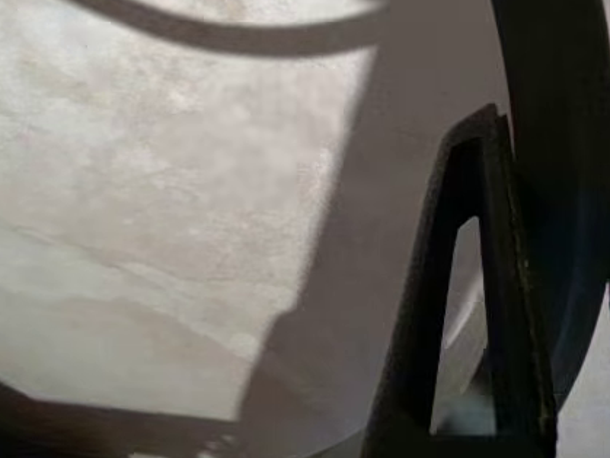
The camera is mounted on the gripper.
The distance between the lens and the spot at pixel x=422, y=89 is 15 inches.
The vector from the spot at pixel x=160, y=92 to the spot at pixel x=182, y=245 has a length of 4 inches.
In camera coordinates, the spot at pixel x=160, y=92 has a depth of 16 inches.
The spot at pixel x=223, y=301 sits 20 inches from the camera.
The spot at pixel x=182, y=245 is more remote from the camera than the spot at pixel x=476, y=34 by 5 inches.
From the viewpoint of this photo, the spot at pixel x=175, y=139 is 17 inches away.
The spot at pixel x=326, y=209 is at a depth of 17 inches.
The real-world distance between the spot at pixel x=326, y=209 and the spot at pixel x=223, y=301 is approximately 4 inches.
